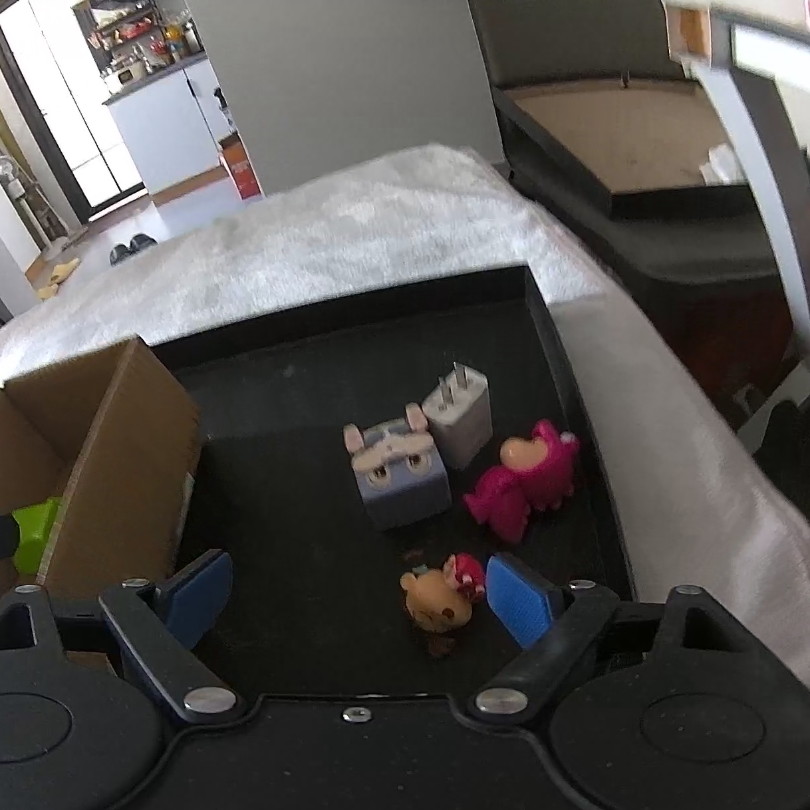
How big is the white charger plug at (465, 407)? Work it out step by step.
Real size ≈ 4.0 cm
Opposite edges: (436, 442), (487, 382)
Apparent size = √((487 - 436)² + (442 - 382)²) = 79 px
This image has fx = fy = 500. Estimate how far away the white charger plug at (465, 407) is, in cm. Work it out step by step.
Distance = focal length · real size / apparent size = 500 · 4.0 / 79 = 25.3 cm
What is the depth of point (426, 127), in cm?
135.6
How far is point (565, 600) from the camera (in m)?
0.090
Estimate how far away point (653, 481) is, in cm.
22.4
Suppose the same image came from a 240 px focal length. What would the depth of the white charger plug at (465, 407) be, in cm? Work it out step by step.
Distance = focal length · real size / apparent size = 240 · 4.0 / 79 = 12.2 cm
